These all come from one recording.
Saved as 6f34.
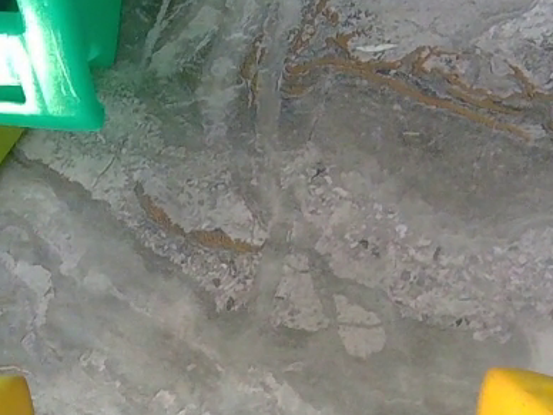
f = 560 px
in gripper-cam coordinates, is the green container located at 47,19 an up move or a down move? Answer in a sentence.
Shift up.

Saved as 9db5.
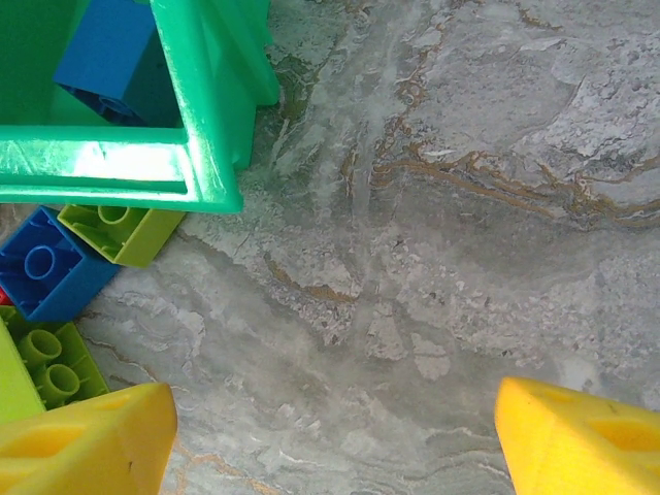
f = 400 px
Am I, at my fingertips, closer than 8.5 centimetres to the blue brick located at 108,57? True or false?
False

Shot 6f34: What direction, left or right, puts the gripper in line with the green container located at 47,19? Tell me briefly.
Left, as far as I can tell.

